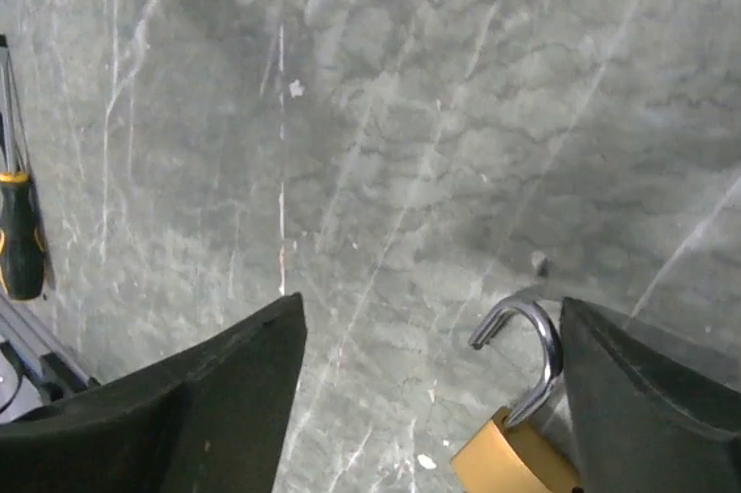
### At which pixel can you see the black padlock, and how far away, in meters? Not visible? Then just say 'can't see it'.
can't see it

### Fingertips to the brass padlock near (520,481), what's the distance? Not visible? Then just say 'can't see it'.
roughly 0.055 metres

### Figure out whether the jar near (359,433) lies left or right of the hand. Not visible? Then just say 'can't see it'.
can't see it

